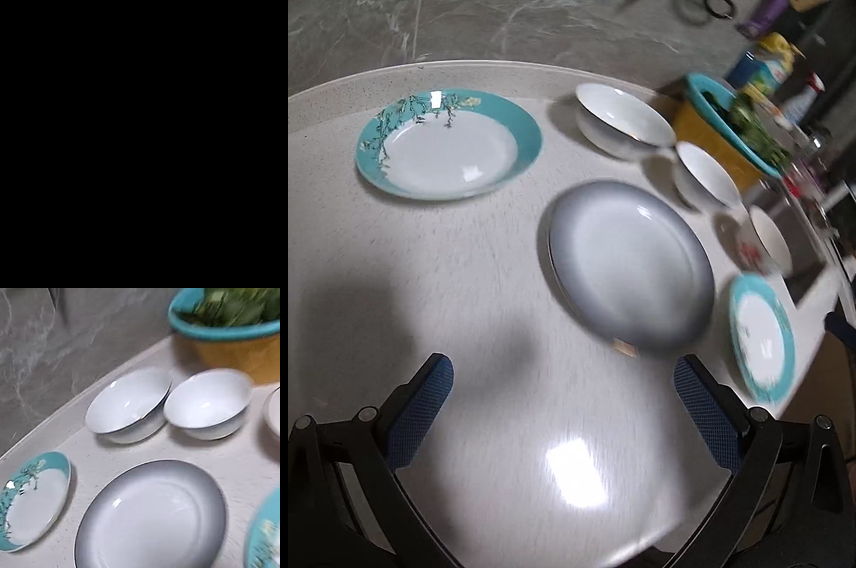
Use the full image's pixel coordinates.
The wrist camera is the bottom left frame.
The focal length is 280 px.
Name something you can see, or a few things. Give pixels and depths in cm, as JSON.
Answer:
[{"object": "teal basket", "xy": [244, 305], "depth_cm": 36.0}]

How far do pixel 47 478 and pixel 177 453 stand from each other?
0.864 feet

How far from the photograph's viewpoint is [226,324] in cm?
36.9

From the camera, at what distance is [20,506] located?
506mm

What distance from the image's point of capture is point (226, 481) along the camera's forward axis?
327 mm

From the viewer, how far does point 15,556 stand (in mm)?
414

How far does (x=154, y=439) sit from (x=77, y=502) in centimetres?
15.9

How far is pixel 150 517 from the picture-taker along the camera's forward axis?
34.2 centimetres

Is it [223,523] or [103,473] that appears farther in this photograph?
[103,473]

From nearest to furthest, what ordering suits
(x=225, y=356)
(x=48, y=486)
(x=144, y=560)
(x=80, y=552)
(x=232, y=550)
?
(x=232, y=550) → (x=144, y=560) → (x=80, y=552) → (x=225, y=356) → (x=48, y=486)

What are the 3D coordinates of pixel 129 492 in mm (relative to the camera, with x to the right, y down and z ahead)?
(-14, 91, 391)

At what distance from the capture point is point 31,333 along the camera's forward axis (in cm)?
46.7

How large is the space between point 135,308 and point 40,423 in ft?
0.969

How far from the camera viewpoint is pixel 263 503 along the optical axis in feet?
0.883

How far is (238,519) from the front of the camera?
0.930 feet

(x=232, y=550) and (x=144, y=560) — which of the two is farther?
(x=144, y=560)

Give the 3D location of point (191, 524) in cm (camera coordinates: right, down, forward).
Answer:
(6.0, 11.0, 30.6)

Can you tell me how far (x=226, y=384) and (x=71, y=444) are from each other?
1.065 feet
